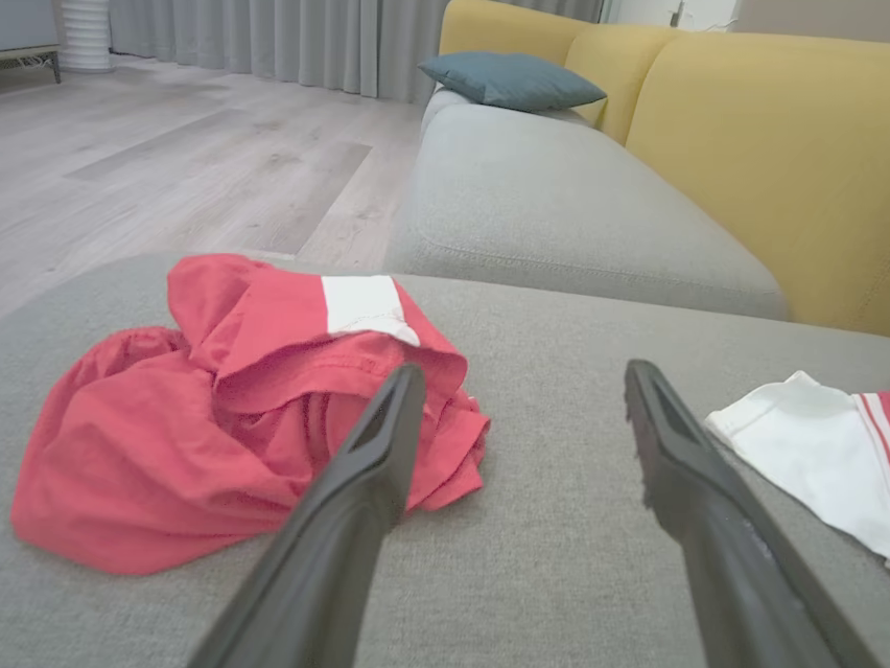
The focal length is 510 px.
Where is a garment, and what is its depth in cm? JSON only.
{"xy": [198, 417], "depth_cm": 19.6}
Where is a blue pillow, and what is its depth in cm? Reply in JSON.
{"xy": [505, 79], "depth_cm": 156.9}
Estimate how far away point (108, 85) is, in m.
2.36
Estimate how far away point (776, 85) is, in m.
0.89
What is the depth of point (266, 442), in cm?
21.8
